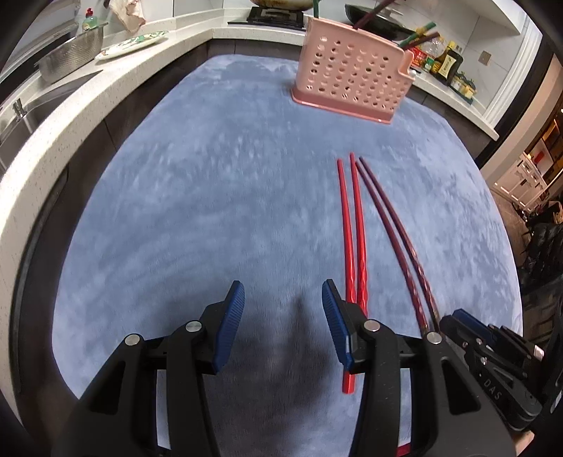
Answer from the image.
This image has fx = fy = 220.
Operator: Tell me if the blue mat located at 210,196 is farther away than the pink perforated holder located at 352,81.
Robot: No.
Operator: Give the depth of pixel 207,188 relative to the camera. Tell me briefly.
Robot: Approximately 20 centimeters.
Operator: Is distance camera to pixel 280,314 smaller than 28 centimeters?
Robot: Yes.
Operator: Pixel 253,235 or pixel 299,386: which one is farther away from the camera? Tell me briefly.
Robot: Pixel 253,235.
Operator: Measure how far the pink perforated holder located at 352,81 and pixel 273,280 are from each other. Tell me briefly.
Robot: Approximately 30 centimeters.
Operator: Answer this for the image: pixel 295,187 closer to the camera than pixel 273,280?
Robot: No.
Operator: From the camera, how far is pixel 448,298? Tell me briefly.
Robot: I'd estimate 18 centimeters.
